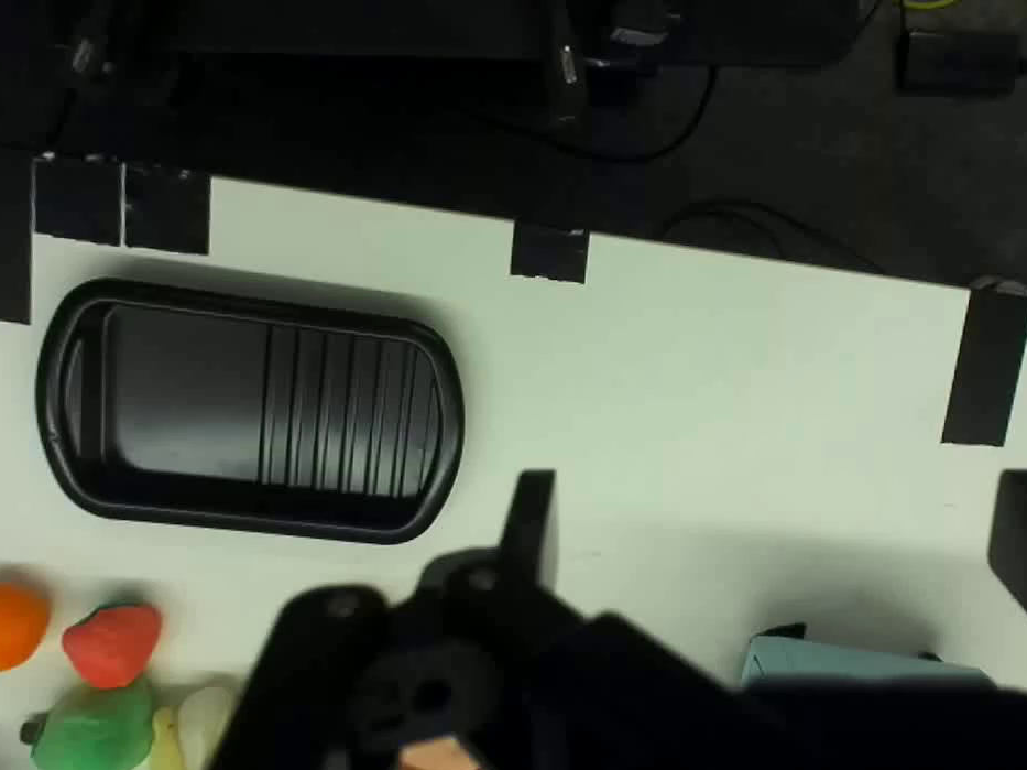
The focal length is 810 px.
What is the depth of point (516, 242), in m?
0.532
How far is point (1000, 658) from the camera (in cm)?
65.1
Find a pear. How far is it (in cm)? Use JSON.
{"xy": [97, 736], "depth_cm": 52.5}
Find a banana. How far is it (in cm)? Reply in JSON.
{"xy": [167, 752], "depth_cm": 54.4}
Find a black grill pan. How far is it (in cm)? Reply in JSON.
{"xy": [247, 411], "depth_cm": 53.5}
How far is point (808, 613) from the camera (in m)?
0.622
